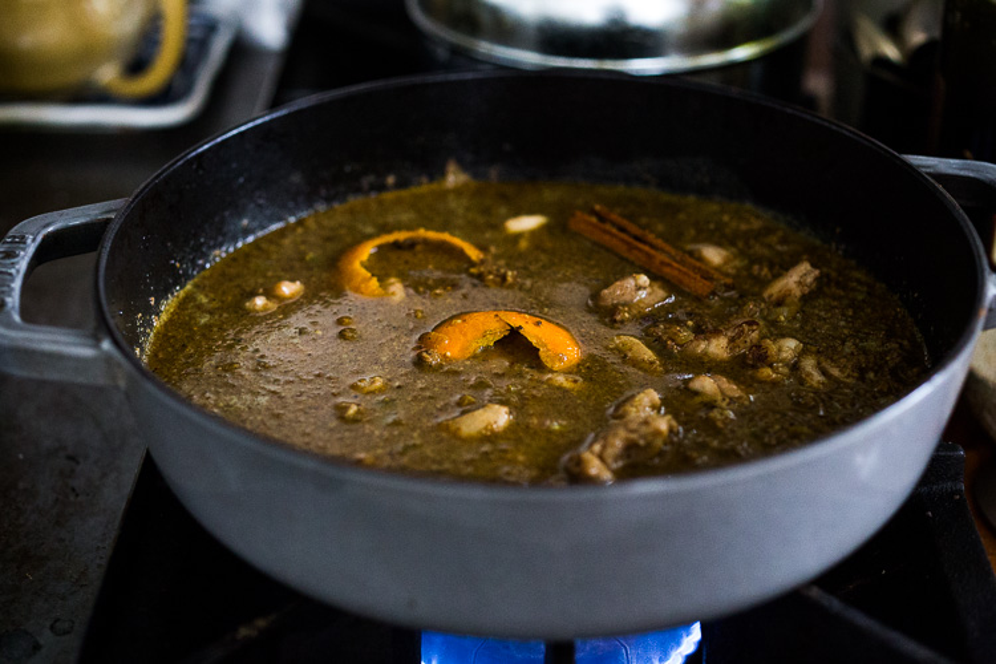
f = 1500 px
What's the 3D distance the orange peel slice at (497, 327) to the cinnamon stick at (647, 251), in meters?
approx 0.086 m
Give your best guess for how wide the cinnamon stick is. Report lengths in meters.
Around 0.013 m, I'd say.
